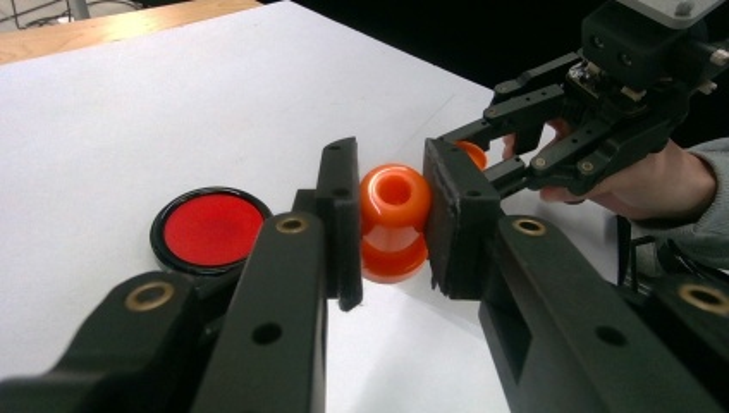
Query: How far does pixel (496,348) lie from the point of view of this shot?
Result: ~7.7 cm
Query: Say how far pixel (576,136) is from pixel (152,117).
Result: ~30.0 cm
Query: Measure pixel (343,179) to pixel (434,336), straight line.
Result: ~15.6 cm
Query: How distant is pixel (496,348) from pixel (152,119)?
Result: ~30.7 cm
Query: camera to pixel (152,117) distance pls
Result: ~29.5 cm
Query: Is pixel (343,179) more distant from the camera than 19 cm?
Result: no
